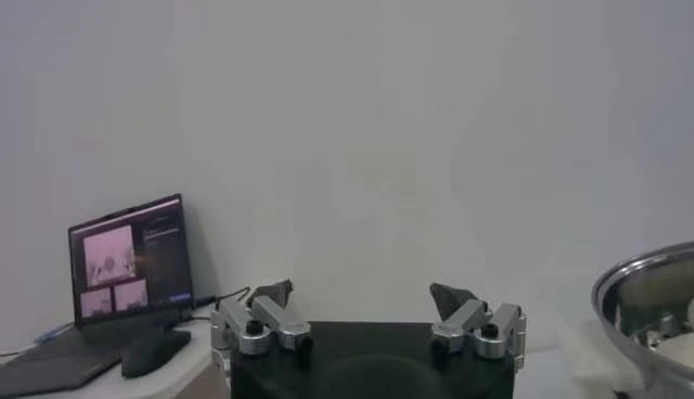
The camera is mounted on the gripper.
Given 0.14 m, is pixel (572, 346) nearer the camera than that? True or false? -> False
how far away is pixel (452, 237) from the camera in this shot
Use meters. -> ~0.663 m
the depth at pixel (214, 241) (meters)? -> ~0.807 m
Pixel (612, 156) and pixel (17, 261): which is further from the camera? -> Pixel (17, 261)
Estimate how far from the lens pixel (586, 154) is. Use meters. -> ~0.591 m
